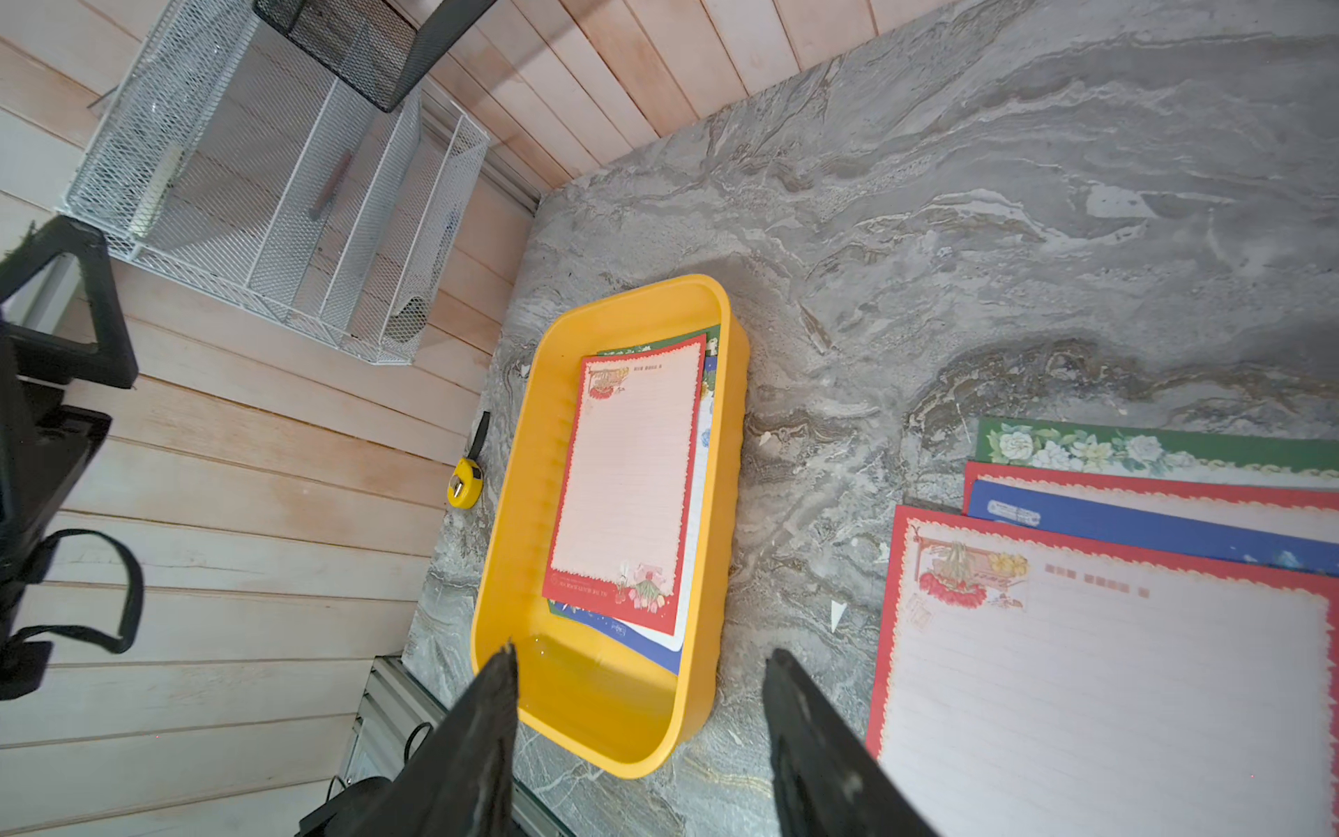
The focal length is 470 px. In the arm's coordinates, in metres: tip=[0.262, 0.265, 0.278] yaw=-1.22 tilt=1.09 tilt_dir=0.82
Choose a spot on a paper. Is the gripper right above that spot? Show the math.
Paper: at (1104, 690)
Spot straight below the gripper: (932, 666)
Offset right in the image ≈ 0.072 m
Offset up in the image ≈ -0.007 m
Image right, in the arm's axes = (cos(yaw), sin(yaw)) = (cos(-1.22), sin(-1.22)) = (0.344, -0.939)
Image up, in the arm's axes = (-sin(yaw), cos(yaw)) = (0.939, 0.344)
Move = offset right × image right + offset up × image up = 0.072 × (0.344, -0.939) + (-0.007) × (0.939, 0.344) = (0.018, -0.070) m
Goal = tip + move = (0.262, 0.265) + (0.018, -0.070) = (0.280, 0.195) m
Distance to move = √(0.018² + (-0.070)²) = 0.072 m
Lined up (within 0.02 m)? 0.072 ≥ 0.02, so no
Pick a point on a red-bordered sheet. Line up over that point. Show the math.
Red-bordered sheet: at (616, 553)
Spot straight below the gripper: (932, 666)
Offset right in the image ≈ -0.248 m
Offset up in the image ≈ 0.085 m
Image right, in the arm's axes = (cos(yaw), sin(yaw)) = (cos(-1.22), sin(-1.22)) = (0.344, -0.939)
Image up, in the arm's axes = (-sin(yaw), cos(yaw)) = (0.939, 0.344)
Move = offset right × image right + offset up × image up = -0.248 × (0.344, -0.939) + 0.085 × (0.939, 0.344) = (-0.005, 0.262) m
Goal = tip + move = (0.262, 0.265) + (-0.005, 0.262) = (0.257, 0.527) m
Distance to move = √((-0.005)² + 0.262²) = 0.262 m
Lined up to begin with (within 0.02 m)? 0.262 ≥ 0.02, so no
